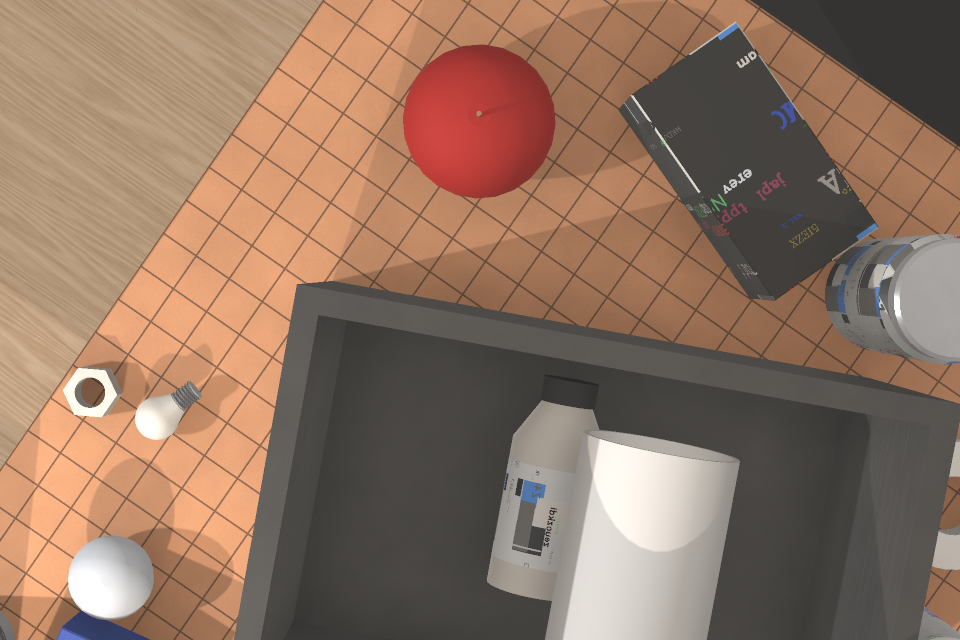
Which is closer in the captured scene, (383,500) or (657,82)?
(657,82)

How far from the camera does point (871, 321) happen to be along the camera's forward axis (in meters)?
0.777

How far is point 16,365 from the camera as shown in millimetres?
1615

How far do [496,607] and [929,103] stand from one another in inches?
26.47

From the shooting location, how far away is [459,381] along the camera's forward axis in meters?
0.877

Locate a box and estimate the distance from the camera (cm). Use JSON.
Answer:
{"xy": [747, 166], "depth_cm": 80.0}

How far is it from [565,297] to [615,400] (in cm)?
6.3

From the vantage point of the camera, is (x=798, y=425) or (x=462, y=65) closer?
(x=462, y=65)

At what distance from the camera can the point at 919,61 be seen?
124.1cm

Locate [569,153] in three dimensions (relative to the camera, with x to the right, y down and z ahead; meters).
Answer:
(0.049, -0.091, 0.875)

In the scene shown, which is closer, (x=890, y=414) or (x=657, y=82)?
(x=890, y=414)

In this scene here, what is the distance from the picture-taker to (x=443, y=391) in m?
0.877

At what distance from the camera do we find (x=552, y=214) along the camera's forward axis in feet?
2.875

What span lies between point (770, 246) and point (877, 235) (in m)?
0.105

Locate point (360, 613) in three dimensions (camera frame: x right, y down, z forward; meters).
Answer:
(-0.066, 0.162, 0.881)

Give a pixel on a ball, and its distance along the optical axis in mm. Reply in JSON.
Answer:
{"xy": [110, 577], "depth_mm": 839}

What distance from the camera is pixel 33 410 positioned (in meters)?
1.617

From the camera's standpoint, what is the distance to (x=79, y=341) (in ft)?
5.297

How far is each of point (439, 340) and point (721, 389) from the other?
15.7 centimetres
